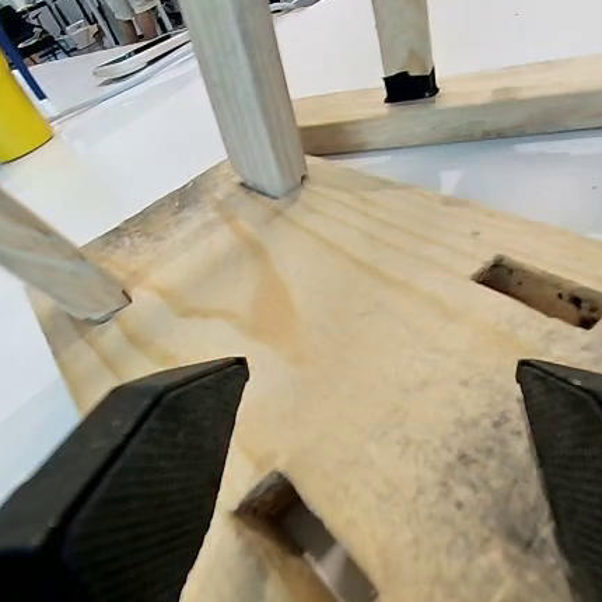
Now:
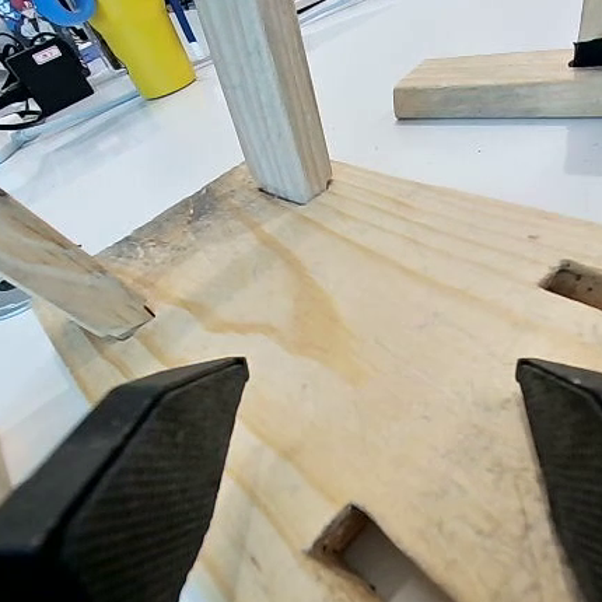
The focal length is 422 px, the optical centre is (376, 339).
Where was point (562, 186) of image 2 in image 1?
hidden
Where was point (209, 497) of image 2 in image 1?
on the gripper
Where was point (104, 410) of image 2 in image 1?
on the gripper
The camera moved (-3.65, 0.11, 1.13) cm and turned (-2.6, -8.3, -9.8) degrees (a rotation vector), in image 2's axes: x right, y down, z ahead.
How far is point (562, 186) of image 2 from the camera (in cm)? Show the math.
In image 1: hidden, so can't triangulate
Depth by eye ≈ 18.1 cm
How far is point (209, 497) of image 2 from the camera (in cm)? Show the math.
In image 1: it moves with the camera, so can't triangulate
Depth by eye ≈ 7.9 cm
